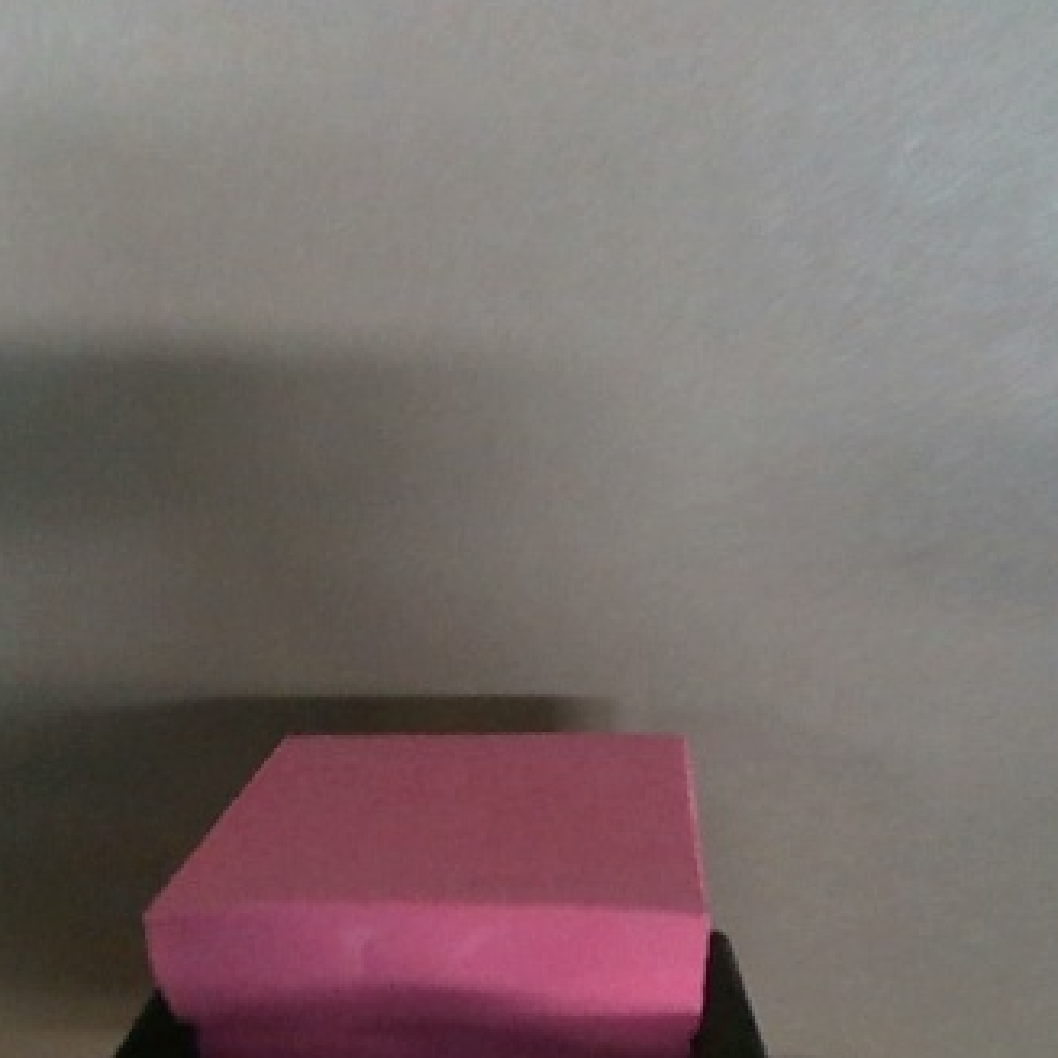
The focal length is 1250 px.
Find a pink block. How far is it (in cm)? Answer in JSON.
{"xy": [427, 946], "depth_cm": 12.8}
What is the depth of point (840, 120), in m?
0.193
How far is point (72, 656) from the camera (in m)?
0.216
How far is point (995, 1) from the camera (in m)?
0.188
